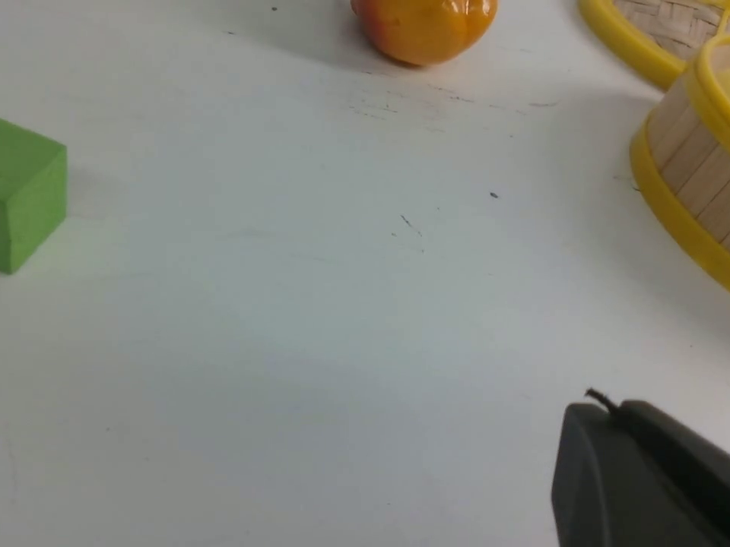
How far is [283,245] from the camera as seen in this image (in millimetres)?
282

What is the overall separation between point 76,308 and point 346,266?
0.351 ft

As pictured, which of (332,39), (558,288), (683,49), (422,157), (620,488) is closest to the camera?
(620,488)

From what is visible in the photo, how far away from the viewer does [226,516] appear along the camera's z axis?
199 millimetres

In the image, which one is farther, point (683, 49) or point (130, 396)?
point (683, 49)

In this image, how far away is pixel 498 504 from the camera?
23.1cm

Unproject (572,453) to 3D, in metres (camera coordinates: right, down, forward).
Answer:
(0.032, 0.028, 0.109)

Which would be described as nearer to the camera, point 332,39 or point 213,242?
point 213,242

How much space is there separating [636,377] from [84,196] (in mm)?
239

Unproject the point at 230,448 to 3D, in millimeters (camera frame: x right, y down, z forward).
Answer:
(-42, 55, 214)

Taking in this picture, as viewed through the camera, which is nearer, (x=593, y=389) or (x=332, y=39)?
(x=593, y=389)

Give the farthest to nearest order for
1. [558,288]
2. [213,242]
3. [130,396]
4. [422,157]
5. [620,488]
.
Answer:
[422,157] > [558,288] > [213,242] > [130,396] > [620,488]

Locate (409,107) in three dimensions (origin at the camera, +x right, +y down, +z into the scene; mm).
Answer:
(25, -93, 388)

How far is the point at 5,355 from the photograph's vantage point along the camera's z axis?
0.694 ft

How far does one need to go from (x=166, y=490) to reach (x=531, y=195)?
0.245 metres

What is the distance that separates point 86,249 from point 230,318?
0.193ft

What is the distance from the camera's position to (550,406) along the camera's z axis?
0.269 meters

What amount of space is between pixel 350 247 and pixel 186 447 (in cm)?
11.8

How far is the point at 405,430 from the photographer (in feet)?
0.786

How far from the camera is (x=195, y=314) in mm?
245

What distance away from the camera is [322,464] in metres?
0.221

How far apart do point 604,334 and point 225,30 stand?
0.838 ft

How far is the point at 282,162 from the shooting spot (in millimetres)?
319
